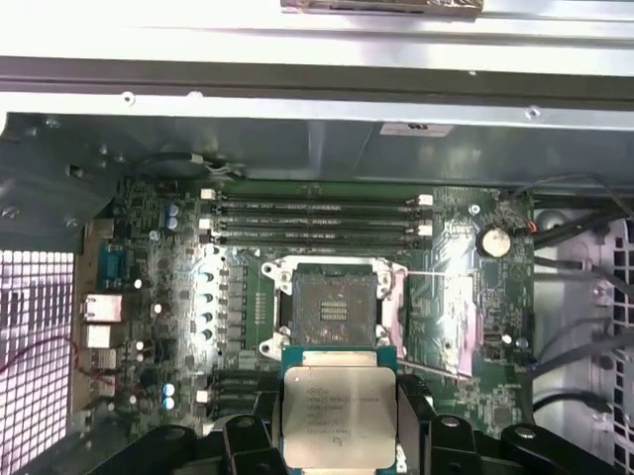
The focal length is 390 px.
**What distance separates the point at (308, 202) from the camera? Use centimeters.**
28.1cm.

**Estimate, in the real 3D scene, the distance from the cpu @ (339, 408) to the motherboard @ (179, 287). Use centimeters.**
17.4cm.

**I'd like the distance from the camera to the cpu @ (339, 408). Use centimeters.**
14.3cm.

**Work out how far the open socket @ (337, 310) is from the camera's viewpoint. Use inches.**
10.9in.

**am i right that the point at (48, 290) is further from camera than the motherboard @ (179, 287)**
No.

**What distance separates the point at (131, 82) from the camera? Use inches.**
5.2in.

